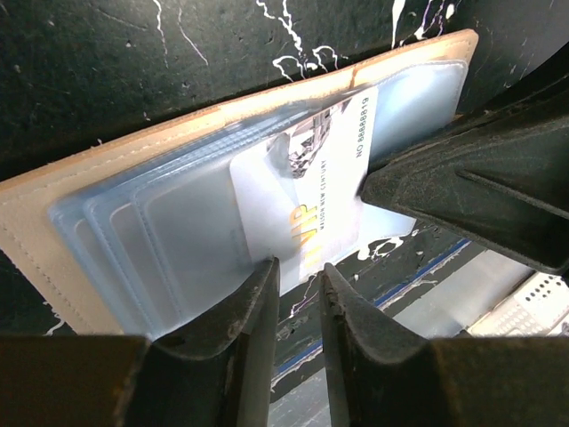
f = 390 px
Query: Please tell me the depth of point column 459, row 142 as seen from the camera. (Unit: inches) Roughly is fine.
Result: About 5 inches from the camera.
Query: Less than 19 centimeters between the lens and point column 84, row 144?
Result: Yes
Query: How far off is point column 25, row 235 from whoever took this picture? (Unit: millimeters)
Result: 89 millimeters.
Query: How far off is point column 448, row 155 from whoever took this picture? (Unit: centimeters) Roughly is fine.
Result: 13 centimeters from the camera.
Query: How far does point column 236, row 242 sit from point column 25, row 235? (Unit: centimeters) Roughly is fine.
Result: I'd say 6 centimeters.
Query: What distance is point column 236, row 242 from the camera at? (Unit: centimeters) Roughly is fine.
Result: Depth: 13 centimeters.
